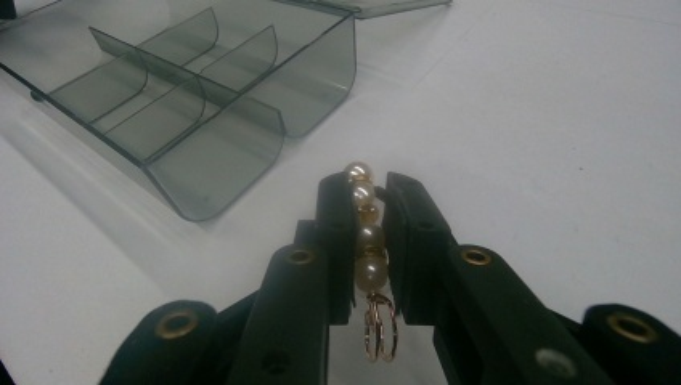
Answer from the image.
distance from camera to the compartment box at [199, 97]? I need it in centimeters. 20.1 cm
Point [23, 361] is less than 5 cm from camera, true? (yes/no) no
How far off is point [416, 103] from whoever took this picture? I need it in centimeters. 19.1 cm
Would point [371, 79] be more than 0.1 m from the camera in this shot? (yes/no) yes
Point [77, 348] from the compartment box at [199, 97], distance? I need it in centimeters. 13.6 cm
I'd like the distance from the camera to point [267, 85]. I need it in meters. 0.146 m
